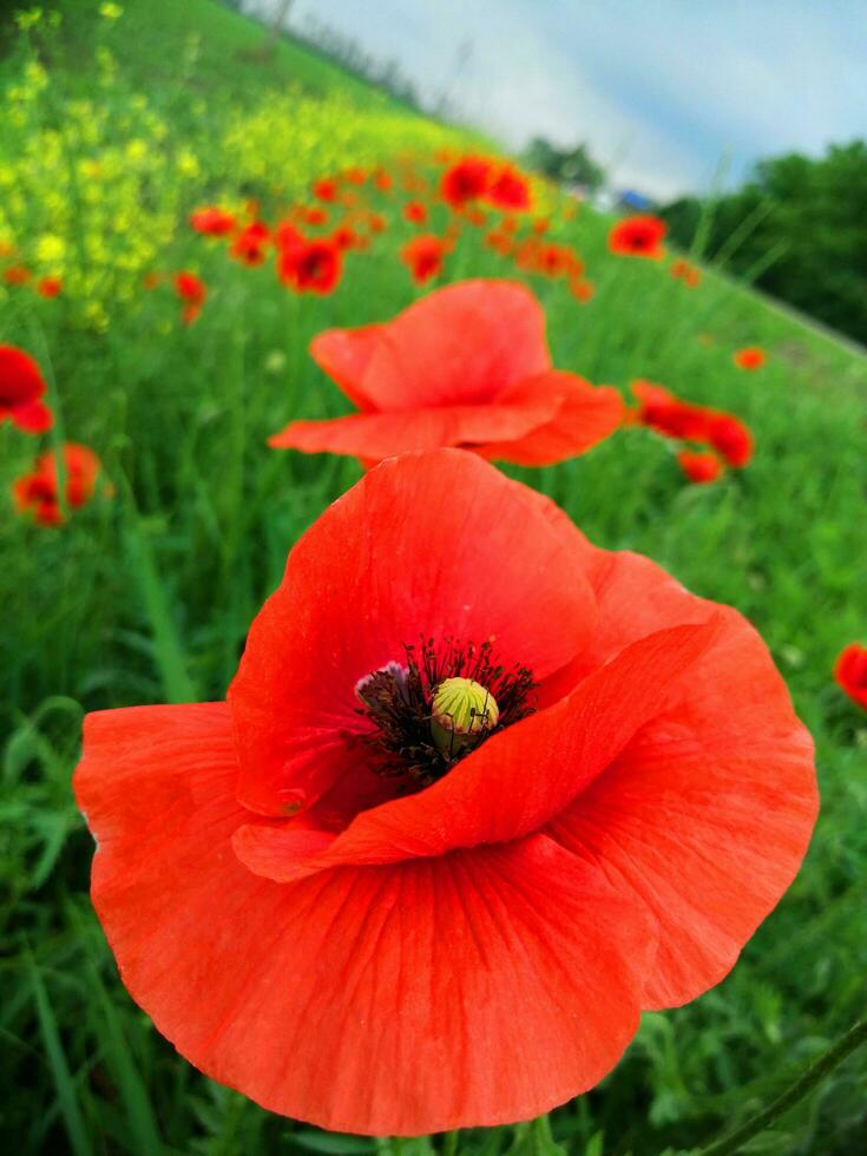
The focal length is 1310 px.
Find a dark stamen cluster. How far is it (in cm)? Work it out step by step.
Position in the image: (414, 707)
Endpoints: (367, 744), (525, 667)
Size in the image = sqrt((525 - 367)**2 + (744 - 667)**2) = 176 px
Physical size ~ 2.1 cm
Distance = focal length * physical size / size in the image = 1310 * 2.1 / 176 = 15.6 cm
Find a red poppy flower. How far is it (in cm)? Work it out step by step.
Position in the image: (447, 816)
Endpoints: (129, 982), (760, 645)
Size in the image = sqrt((760 - 129)**2 + (982 - 645)**2) = 715 px
Physical size ~ 7.3 cm
Distance = focal length * physical size / size in the image = 1310 * 7.3 / 715 = 13.4 cm
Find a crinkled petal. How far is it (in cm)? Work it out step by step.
Position in the image: (354, 950)
Endpoints: (99, 851), (618, 1053)
Size in the image = sqrt((618 - 99)**2 + (1053 - 851)**2) = 557 px
Physical size ~ 5.4 cm
Distance = focal length * physical size / size in the image = 1310 * 5.4 / 557 = 12.7 cm
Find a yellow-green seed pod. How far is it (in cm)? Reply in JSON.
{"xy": [461, 715], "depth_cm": 14.2}
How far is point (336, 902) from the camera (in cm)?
13.0
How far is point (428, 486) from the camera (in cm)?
14.8
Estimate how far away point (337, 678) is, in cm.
15.0
